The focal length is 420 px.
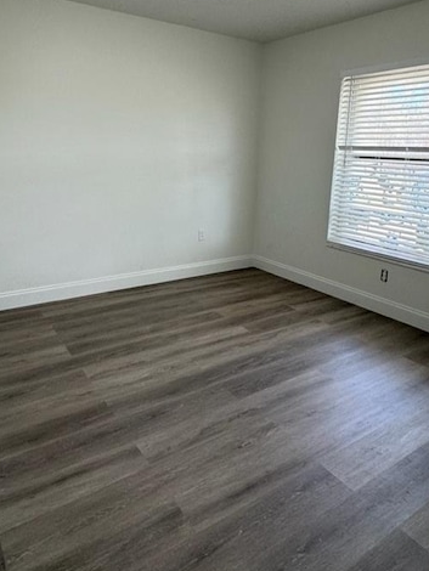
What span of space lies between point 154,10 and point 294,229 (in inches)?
97.4

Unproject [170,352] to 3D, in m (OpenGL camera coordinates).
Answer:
(-0.30, -0.43, -2.95)

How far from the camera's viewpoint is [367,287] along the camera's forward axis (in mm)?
3791

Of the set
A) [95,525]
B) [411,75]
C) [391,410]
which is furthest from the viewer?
[411,75]

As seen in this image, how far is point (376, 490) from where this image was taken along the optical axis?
1.92m

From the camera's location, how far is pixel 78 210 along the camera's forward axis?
3.66 metres

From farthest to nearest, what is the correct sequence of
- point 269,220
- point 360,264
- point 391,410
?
point 269,220
point 360,264
point 391,410

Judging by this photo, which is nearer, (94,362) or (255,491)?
(255,491)

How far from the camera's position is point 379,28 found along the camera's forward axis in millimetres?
3191

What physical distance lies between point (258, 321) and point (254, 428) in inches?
52.8

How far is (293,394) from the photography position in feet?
8.34

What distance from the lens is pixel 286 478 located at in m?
1.95

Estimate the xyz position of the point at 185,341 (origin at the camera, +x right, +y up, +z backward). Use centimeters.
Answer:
(-21, -38, -311)

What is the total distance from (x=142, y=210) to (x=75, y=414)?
223 cm

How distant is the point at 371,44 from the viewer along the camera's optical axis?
3.28 metres

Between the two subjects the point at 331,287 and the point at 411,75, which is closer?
the point at 411,75

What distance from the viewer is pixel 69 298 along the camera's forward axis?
3.82m

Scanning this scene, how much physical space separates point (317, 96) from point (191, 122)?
126 cm

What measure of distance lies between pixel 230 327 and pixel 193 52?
2668 mm

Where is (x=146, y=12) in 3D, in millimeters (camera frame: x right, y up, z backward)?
(-594, 2395, -3335)

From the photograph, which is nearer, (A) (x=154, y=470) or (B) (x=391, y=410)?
(A) (x=154, y=470)

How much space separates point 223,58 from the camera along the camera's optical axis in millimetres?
4029

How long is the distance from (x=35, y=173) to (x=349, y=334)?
2.85 m
